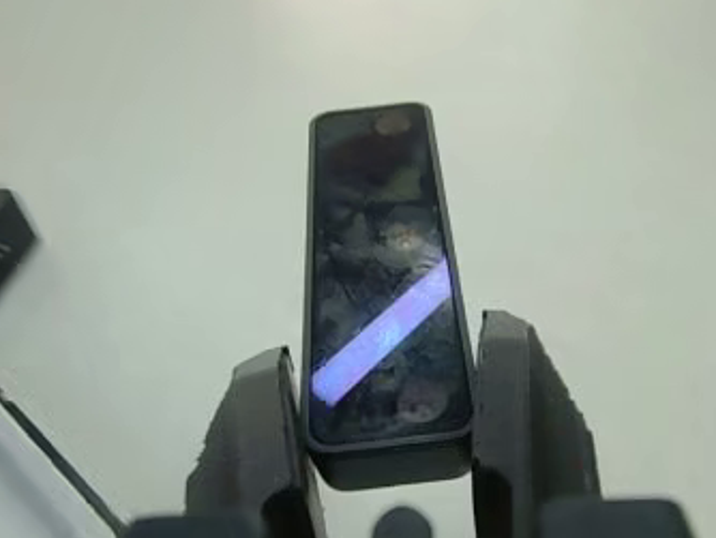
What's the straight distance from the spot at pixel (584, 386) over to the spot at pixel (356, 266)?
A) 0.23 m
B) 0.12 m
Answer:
B
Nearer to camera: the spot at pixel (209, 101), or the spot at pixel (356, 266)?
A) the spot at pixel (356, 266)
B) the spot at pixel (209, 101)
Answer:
A
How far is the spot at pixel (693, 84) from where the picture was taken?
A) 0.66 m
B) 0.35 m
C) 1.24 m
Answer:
B
